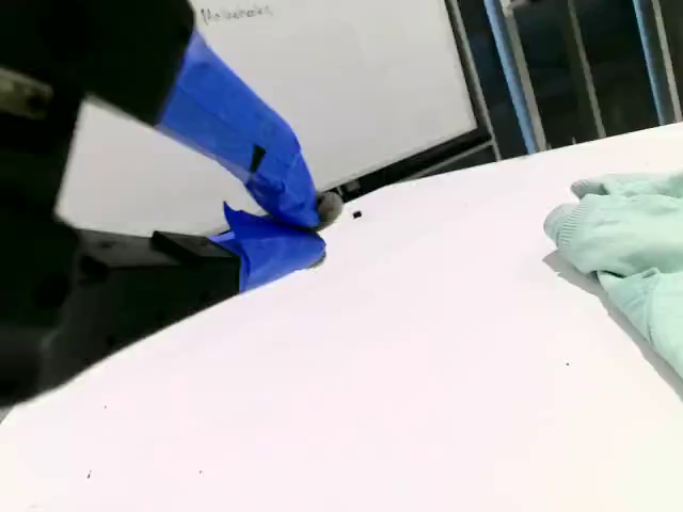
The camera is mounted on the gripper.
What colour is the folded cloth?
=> Pale mint green
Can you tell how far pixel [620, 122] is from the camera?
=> 168.0 cm or so.
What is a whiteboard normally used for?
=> Writing and drawing with markers
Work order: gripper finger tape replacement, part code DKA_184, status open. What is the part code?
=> The part code is DKA_184.
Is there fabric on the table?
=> Yes, on the right side
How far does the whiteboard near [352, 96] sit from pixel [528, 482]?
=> It's about 84.7 cm.
